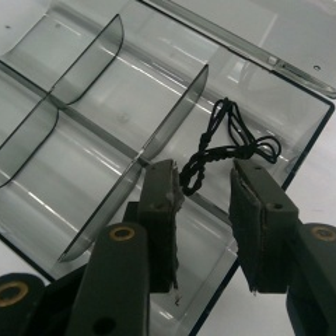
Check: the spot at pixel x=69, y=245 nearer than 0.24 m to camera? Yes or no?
Yes
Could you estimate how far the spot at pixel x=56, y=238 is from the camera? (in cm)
16.2 cm
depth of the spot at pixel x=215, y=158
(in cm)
15.8 cm
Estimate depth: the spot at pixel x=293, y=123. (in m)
0.163 m
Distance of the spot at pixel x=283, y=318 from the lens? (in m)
0.145 m
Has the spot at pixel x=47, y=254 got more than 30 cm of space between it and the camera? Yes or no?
No
